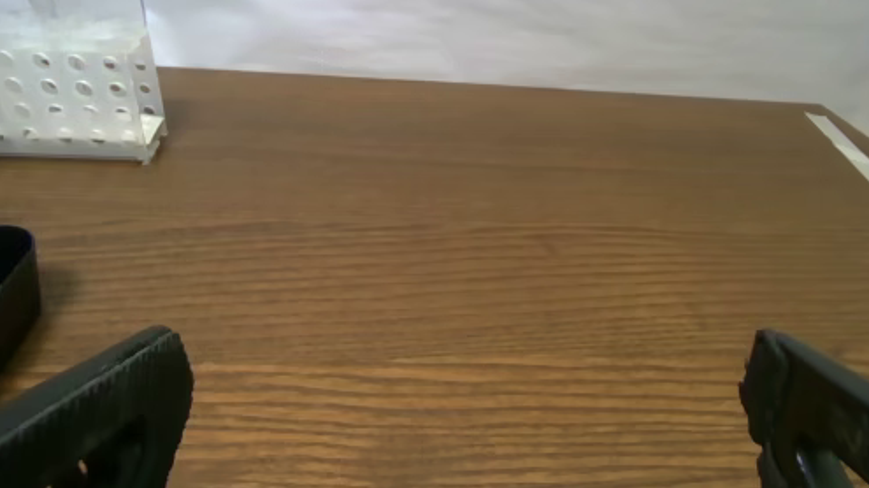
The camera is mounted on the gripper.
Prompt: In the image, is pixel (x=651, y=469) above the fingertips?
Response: No

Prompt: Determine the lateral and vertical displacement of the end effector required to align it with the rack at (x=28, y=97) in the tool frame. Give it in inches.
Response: Left by 12.1 in, down by 2.3 in

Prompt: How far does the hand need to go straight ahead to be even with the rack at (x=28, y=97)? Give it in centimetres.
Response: 30.0 cm

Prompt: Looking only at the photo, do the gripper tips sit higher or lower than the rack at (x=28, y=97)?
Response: Lower

